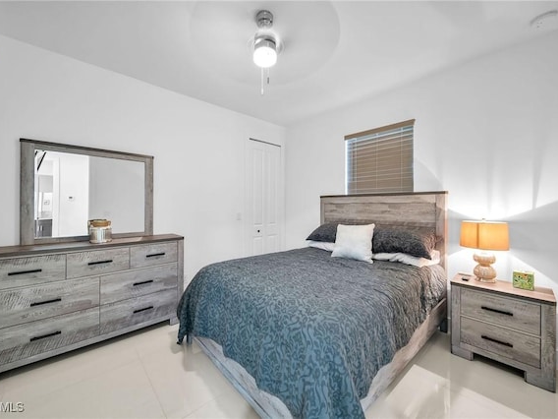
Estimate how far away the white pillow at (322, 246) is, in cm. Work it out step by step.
Opposite edges: (307, 244), (334, 247)
Actual size ≈ 32.7 cm
Size in pixels = √((334 − 307)² + (247 − 244)²) = 27 px
Focal length ≈ 250 px
Depth = focal length × actual size / size in pixels = 250 × 32.7 / 27 = 302.8 cm
